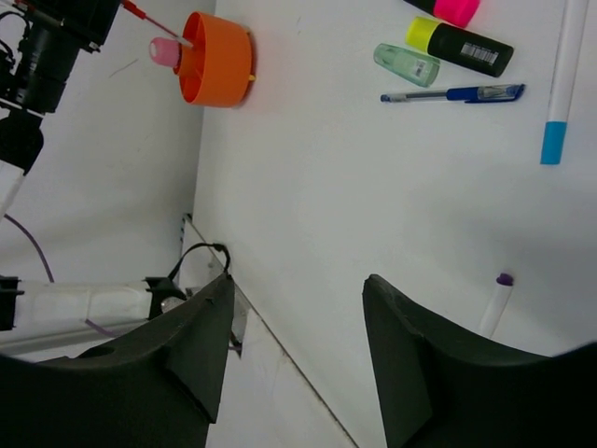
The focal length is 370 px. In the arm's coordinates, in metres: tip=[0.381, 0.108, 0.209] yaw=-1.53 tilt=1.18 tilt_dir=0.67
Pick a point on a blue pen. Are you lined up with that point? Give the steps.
Blue pen: pixel (492, 93)
Going straight down, the gripper lands at: (539, 253)
Offset right in the picture: about -0.033 m
Offset up in the picture: about 0.129 m
Picture right, in the arm's axes = (cos(yaw), sin(yaw)) = (cos(-1.53), sin(-1.53)) = (0.041, -0.999)
Picture up, in the arm's axes = (-sin(yaw), cos(yaw)) = (0.999, 0.041)
Move = offset right * picture right + offset up * picture up = -0.033 * (0.041, -0.999) + 0.129 * (0.999, 0.041) = (0.128, 0.038) m
Goal = tip + move = (0.381, 0.108) + (0.128, 0.038) = (0.509, 0.146) m
Length of the move = sqrt(0.128^2 + 0.038^2) = 0.134 m
Lined up (within 0.02 m)? 0.134 >= 0.02, so no
